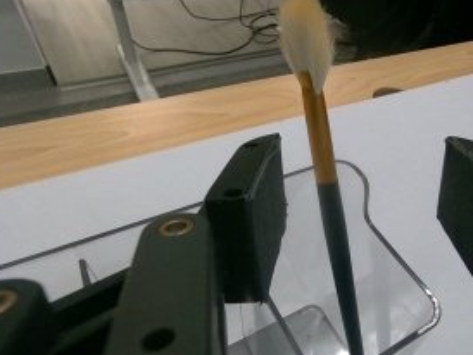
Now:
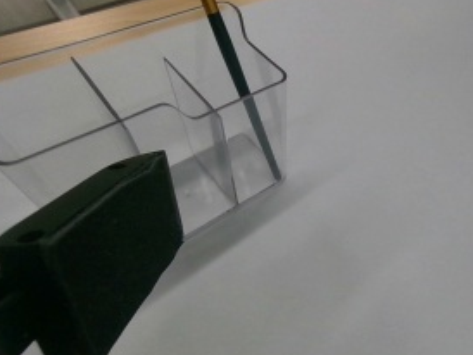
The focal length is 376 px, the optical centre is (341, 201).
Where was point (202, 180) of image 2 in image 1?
out of view
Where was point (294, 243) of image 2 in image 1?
out of view
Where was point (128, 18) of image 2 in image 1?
[191, 108]
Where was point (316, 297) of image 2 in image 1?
out of view
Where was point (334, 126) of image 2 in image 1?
[441, 304]
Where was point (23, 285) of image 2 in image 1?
on the gripper
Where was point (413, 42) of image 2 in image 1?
out of view
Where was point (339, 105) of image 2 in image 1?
[445, 268]
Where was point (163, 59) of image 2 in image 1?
hidden
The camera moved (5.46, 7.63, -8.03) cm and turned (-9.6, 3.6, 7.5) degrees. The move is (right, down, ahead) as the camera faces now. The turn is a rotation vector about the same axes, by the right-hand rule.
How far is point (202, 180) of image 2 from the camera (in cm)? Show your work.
Match in image 1: out of view, so can't triangulate
Estimated depth: about 20.8 cm
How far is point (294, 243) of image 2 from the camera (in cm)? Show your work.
Match in image 1: out of view, so can't triangulate
Estimated depth: about 23.9 cm
